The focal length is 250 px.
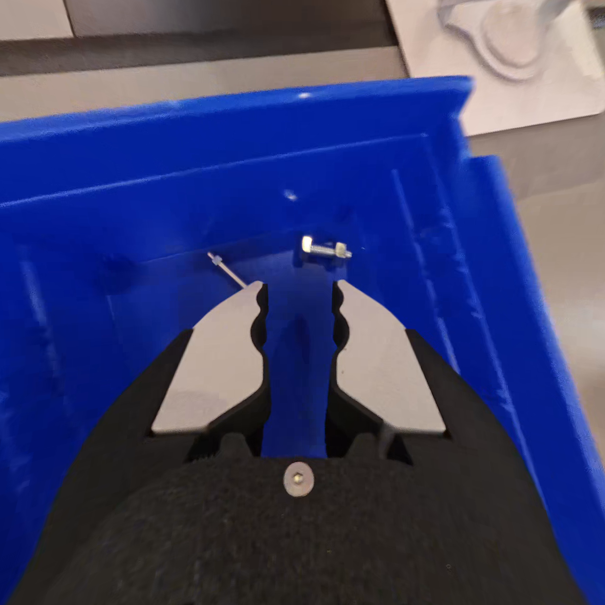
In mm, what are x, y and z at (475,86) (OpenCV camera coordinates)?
(159, -198, 233)

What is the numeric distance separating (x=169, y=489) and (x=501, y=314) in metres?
0.138

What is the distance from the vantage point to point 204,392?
7.0cm

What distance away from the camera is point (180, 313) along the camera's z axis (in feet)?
0.560

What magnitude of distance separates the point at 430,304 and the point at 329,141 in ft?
0.348

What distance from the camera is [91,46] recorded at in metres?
0.177

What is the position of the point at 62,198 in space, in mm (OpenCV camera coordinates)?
(-93, -40, 98)

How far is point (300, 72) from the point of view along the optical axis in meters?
0.206

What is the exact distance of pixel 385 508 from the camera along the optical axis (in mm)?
45

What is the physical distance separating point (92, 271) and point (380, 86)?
18.0cm

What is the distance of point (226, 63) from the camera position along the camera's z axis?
7.66 inches

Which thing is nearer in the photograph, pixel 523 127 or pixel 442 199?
pixel 442 199

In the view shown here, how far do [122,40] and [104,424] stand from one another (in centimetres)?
26.0

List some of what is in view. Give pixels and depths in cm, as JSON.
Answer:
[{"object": "short silver hex-head bolt", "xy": [322, 249], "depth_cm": 18.2}, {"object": "silver nut", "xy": [341, 250], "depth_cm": 17.8}, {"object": "tiny nut", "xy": [217, 260], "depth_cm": 16.8}]

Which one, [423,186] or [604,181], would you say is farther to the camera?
[604,181]

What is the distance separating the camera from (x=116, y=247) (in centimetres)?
14.3

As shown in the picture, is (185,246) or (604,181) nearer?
(185,246)

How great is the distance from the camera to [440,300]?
5.76 inches
